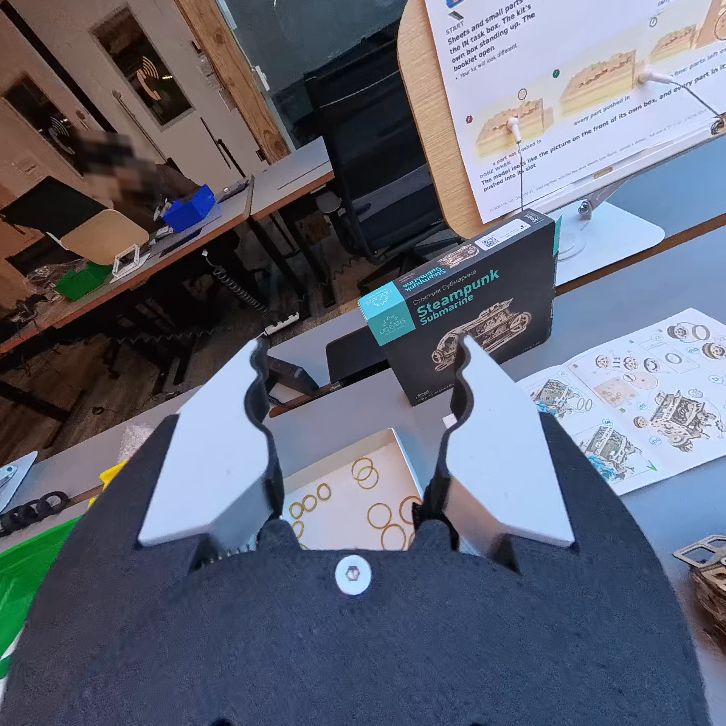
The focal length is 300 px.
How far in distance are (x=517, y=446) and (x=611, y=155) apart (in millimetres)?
409

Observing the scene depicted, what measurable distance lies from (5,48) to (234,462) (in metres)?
5.12

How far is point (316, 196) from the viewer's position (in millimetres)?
1447

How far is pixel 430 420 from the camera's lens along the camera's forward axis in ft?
1.26

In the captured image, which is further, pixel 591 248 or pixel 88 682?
pixel 591 248

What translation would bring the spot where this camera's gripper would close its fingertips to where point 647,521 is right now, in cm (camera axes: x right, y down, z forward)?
(23.6, 14.5, 10.0)

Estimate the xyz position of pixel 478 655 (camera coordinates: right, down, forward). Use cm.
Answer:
(1.6, 4.0, 4.2)

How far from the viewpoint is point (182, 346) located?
91.63 inches

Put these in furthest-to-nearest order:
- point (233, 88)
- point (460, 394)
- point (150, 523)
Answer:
point (233, 88) → point (460, 394) → point (150, 523)

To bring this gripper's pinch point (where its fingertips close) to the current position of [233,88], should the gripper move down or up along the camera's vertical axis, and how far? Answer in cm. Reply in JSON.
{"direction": "up", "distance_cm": 171.4}

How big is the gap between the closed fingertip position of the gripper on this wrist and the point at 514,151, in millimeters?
314

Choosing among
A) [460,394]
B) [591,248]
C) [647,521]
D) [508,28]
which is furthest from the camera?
[591,248]

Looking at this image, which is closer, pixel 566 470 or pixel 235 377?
pixel 566 470

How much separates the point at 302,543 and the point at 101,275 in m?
2.07

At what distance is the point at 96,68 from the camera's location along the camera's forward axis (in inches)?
117.58

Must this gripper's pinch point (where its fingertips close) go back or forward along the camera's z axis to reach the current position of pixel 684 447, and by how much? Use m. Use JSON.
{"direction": "forward", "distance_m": 0.115}

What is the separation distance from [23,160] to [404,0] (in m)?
4.32

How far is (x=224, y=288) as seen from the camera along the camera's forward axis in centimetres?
276.4

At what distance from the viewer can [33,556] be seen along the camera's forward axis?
432mm

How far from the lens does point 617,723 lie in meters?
0.04

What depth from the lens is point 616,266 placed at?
42.1 centimetres

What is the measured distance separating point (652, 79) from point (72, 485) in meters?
1.07

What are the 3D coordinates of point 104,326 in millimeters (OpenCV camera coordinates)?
(-1647, -233, 1944)

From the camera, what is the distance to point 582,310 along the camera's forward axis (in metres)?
0.40

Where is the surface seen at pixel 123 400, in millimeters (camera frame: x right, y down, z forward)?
(-1818, 282, 2308)

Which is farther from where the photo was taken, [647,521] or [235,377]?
[647,521]

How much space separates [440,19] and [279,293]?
218.4 cm
